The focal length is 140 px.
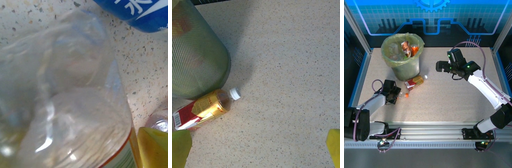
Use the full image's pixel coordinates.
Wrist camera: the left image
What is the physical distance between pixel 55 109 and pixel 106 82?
0.046 metres

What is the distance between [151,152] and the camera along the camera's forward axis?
0.073 metres

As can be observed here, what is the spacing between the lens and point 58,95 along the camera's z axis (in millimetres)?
95

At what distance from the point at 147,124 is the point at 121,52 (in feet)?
0.297

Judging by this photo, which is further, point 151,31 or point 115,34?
point 115,34

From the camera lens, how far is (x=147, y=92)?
0.138 m

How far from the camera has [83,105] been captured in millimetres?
106

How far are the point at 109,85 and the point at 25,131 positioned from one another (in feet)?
0.233

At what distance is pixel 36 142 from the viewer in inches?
3.48

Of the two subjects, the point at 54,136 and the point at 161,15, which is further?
the point at 54,136

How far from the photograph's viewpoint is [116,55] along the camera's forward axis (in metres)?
0.107

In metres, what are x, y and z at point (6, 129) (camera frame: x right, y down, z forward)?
(-0.048, 0.028, 0.084)

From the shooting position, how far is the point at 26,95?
85mm

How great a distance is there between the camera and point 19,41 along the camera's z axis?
7.4 centimetres

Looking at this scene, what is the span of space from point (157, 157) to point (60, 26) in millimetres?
90

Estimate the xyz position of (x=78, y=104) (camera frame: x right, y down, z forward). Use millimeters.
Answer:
(-4, 15, 104)

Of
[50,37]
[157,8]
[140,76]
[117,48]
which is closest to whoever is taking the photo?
[157,8]
